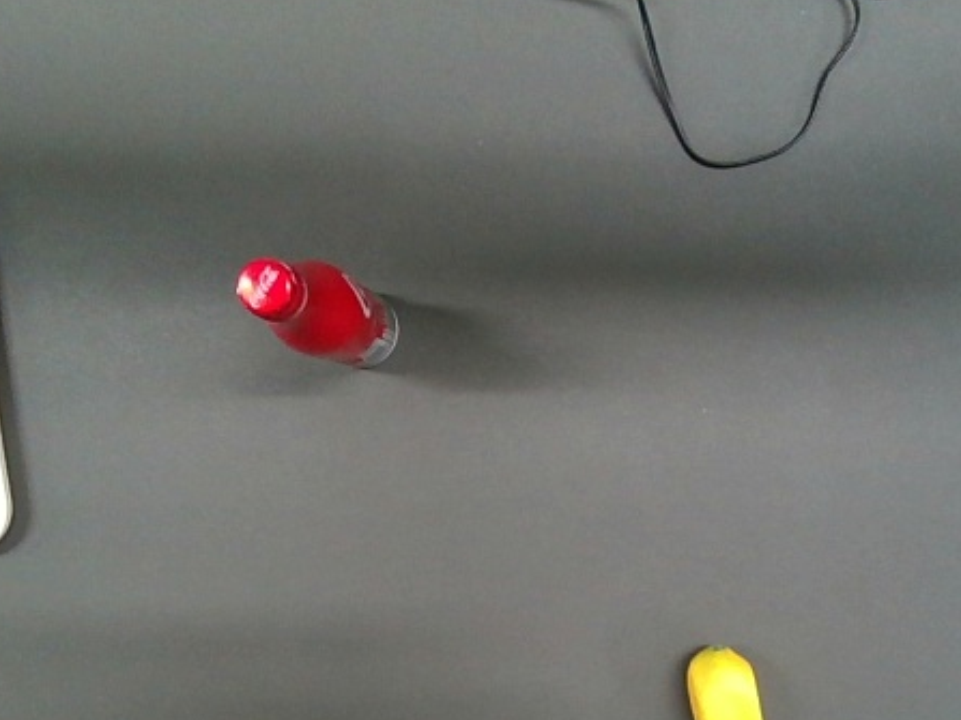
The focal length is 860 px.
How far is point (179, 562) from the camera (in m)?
0.616
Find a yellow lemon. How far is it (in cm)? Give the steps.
Pixel: (727, 708)
Opposite edges: (692, 712), (759, 699)
Size in the image = √((759 − 692)² + (712 − 699)²) = 68 px
Real size ≈ 4.7 cm
Depth = focal length × real size / size in the image = 860 × 4.7 / 68 = 59.4 cm
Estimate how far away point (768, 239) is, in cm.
59.1
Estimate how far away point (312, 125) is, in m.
0.586
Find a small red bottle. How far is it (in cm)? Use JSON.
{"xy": [314, 314], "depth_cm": 43.7}
